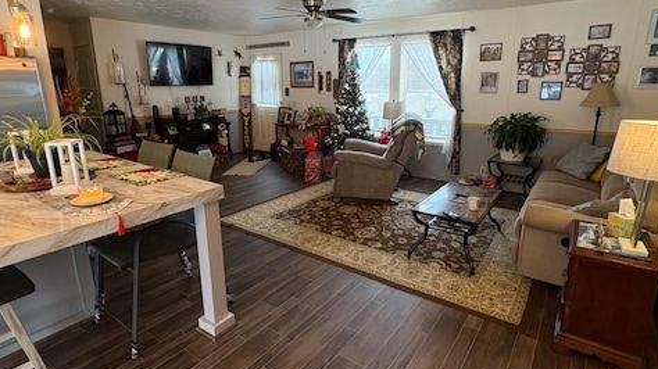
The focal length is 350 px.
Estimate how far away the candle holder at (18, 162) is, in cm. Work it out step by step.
Opposite edges: (16, 129), (23, 175)
Real span ≈ 27.0 cm
Span in the image = sqrt((23 - 16)^2 + (175 - 129)^2) = 47 px
Depth = focal length * real span / span in the image = 350 * 27.0 / 47 = 201.1 cm
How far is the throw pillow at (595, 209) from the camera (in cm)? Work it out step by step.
Opposite edges: (570, 210), (619, 206)
Real span ≈ 31.1 cm
Span in the image = sqrt((619 - 570)^2 + (210 - 206)^2) = 49 px
Depth = focal length * real span / span in the image = 350 * 31.1 / 49 = 222.1 cm
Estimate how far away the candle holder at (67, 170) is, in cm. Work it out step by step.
Opposite edges: (63, 138), (71, 195)
Real span ≈ 28.9 cm
Span in the image = sqrt((71 - 63)^2 + (195 - 138)^2) = 58 px
Depth = focal length * real span / span in the image = 350 * 28.9 / 58 = 174.4 cm
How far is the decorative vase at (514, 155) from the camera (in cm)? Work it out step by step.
Opposite edges: (499, 153), (525, 158)
Real span ≈ 32.5 cm
Span in the image = sqrt((525 - 499)^2 + (158 - 153)^2) = 26 px
Depth = focal length * real span / span in the image = 350 * 32.5 / 26 = 437.5 cm
